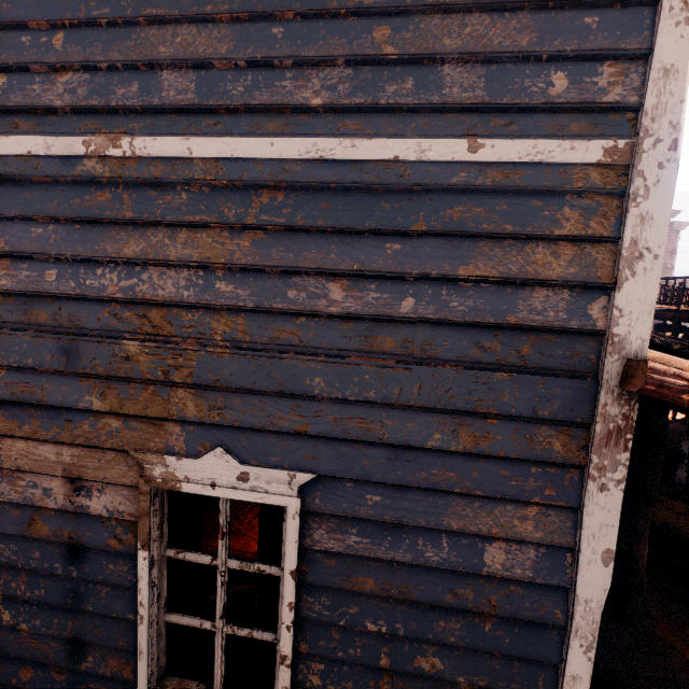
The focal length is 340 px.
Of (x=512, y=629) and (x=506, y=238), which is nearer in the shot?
(x=506, y=238)

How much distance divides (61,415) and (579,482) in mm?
2868

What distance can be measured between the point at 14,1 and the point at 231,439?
262cm

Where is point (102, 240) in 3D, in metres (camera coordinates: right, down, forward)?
(-1.33, -0.57, 1.90)

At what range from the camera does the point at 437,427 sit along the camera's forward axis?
5.78 ft

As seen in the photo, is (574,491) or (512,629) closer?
(574,491)

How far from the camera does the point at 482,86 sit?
1581mm

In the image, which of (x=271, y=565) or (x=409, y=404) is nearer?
(x=409, y=404)

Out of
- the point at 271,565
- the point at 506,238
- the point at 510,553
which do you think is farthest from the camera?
the point at 271,565

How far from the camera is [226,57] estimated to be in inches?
67.4

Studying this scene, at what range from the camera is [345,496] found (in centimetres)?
186

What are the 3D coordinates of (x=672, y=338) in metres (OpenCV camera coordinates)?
(1.53, -0.03, 1.61)

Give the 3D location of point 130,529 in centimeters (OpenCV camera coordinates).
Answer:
(-127, 110, 205)

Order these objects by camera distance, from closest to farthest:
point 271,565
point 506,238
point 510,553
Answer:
point 506,238 < point 510,553 < point 271,565

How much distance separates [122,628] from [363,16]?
3.64 m

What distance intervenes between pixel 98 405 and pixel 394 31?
2485 mm

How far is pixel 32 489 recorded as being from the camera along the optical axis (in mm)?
2111

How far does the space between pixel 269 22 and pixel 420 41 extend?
74 centimetres

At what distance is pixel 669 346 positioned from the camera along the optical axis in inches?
63.4

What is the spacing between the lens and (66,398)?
2.02m

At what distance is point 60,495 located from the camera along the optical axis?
2088mm

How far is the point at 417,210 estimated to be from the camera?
167 centimetres

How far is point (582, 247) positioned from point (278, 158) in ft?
5.01
